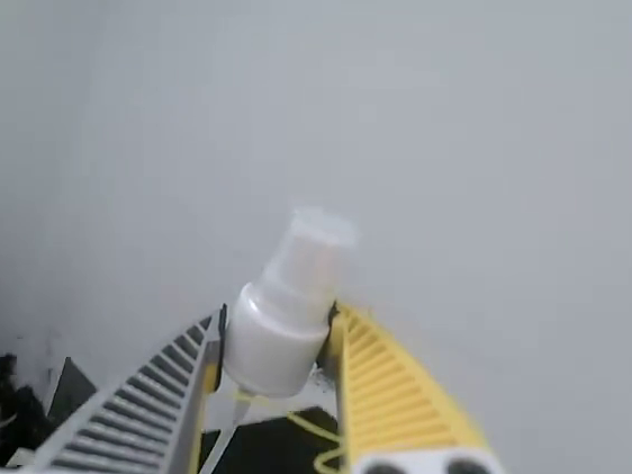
Pixel (500, 94) appears at a camera distance of 427mm.
As the crow flies, pixel (100, 149) to pixel (500, 94) is 564mm.
The distance from pixel (411, 215) to pixel (180, 26) is 388mm.
Pixel (100, 149) lies at roughly 739mm from the camera.
